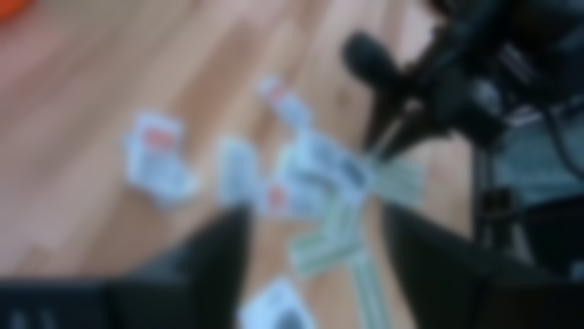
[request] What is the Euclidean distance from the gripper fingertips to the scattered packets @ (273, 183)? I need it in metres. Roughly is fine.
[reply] 0.17
